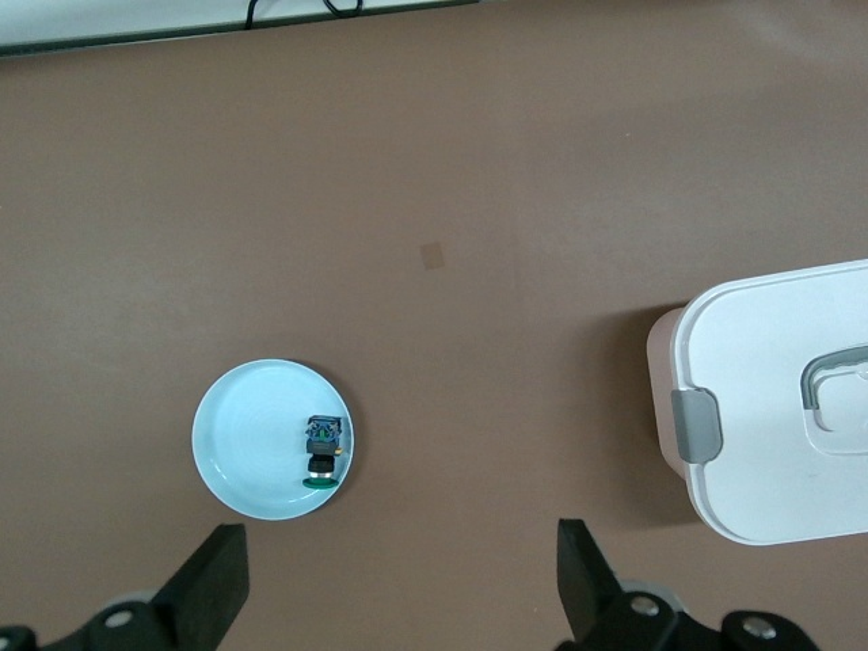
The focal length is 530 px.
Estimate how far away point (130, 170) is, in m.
0.603
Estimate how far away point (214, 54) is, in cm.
59.8
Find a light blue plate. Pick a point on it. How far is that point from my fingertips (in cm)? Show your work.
Where the fingertips would meet: pixel (405, 530), depth ≈ 16.4 cm
Light blue plate: pixel (251, 457), depth ≈ 60.9 cm
Forward = object depth - fingertip depth = 60.9 - 16.4 = 44.5 cm
Right of the fingertips ≈ -20.7 cm
Down from the fingertips ≈ 8.5 cm
Straight-line distance = √(forward² + right² + down²) = √(44.5² + (-20.7)² + 8.5²) = 49.8 cm
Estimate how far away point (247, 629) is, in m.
0.617
